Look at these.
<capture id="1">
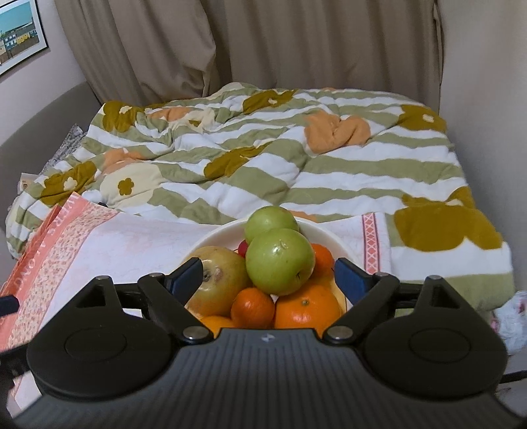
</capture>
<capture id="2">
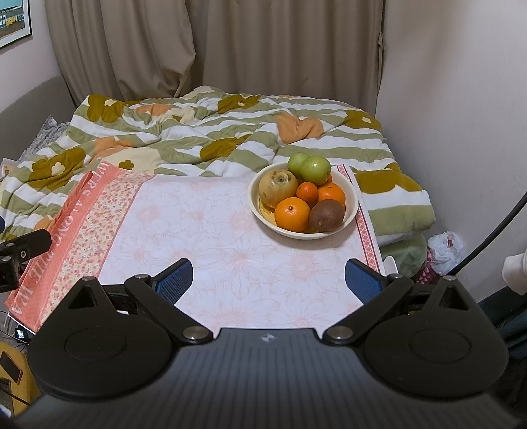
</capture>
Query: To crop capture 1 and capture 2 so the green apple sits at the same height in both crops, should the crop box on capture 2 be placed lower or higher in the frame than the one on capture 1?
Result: higher
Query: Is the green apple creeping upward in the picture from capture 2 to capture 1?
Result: no
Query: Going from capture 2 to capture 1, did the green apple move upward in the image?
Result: no
